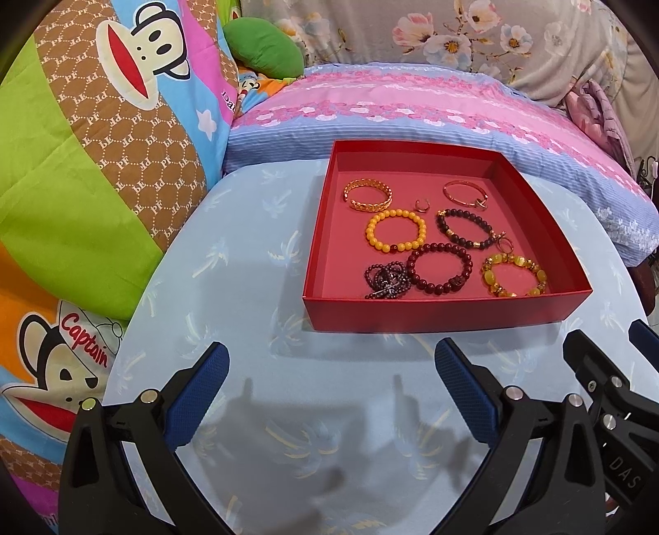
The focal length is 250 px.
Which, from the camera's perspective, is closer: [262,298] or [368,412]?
[368,412]

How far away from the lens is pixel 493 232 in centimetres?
23.4

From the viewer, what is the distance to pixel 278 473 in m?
0.127

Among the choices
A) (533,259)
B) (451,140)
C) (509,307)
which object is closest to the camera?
(509,307)

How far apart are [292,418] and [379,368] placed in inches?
2.85

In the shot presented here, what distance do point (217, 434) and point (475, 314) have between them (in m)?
0.206

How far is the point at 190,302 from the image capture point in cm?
22.3

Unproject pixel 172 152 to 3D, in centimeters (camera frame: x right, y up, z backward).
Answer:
(-21.5, 15.8, -27.3)

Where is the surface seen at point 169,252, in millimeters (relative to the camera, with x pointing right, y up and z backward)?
(-202, 19, -273)

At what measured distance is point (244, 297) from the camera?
0.222 m

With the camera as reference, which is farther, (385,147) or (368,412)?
(385,147)

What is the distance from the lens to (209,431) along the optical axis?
0.479ft

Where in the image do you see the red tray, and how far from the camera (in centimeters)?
(445,315), 15.7 centimeters

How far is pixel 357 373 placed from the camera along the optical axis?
0.171 m

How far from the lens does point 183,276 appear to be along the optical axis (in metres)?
0.245

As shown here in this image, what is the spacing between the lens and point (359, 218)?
0.889 ft

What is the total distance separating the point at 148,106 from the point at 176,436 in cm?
37.2

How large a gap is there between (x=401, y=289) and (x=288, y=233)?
0.444 ft
